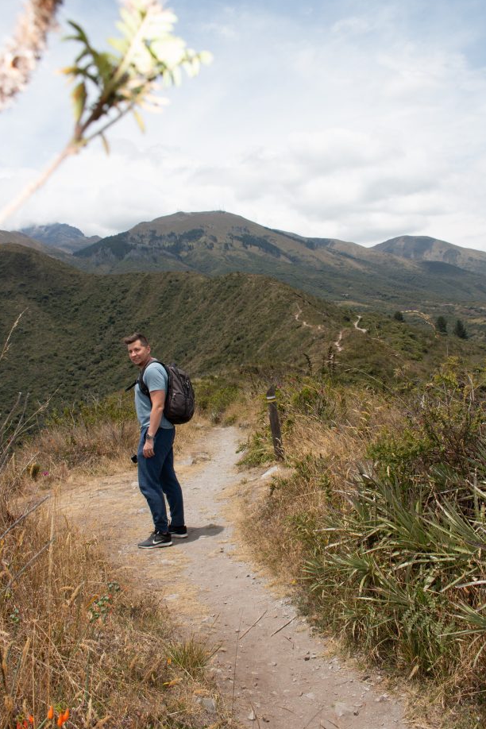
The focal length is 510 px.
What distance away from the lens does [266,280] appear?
2794 inches

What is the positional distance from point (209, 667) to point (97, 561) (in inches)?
40.5

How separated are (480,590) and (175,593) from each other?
2.22m

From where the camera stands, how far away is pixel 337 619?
3.07 meters

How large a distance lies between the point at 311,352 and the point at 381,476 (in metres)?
32.9

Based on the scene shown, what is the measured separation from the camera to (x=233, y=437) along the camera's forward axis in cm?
1068

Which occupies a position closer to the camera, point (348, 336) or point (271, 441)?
point (271, 441)

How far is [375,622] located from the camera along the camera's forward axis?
278cm

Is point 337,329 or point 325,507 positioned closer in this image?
point 325,507

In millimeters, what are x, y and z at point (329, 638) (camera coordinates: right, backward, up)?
(517, -3026, -1633)

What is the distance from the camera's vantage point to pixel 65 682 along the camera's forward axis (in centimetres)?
191

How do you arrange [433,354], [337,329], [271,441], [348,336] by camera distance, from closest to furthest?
[271,441], [433,354], [348,336], [337,329]

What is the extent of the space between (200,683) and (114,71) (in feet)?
8.85

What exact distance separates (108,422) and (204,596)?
569cm

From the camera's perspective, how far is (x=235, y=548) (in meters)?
4.71

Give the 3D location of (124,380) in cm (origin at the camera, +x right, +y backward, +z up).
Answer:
(-1445, -6183, -200)

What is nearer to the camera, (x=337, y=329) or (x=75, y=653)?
(x=75, y=653)

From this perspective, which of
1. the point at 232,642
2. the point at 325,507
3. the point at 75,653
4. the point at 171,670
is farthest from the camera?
the point at 325,507

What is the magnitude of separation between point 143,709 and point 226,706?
552mm

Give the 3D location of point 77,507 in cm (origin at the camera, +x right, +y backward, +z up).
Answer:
(-201, -618, -173)

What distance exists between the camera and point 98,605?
2338 millimetres

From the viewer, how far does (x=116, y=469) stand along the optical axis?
7846 mm

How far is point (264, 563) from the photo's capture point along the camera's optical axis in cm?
419
